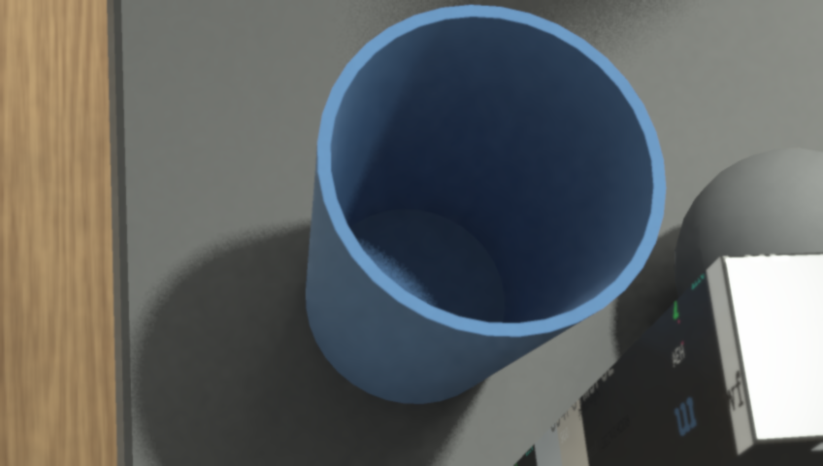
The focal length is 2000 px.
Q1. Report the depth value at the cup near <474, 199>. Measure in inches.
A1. ~21.1 inches.

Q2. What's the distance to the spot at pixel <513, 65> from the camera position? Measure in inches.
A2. ~19.1 inches.

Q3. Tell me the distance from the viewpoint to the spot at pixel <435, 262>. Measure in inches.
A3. ~21.4 inches.

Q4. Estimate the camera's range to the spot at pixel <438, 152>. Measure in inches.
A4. ~20.6 inches.

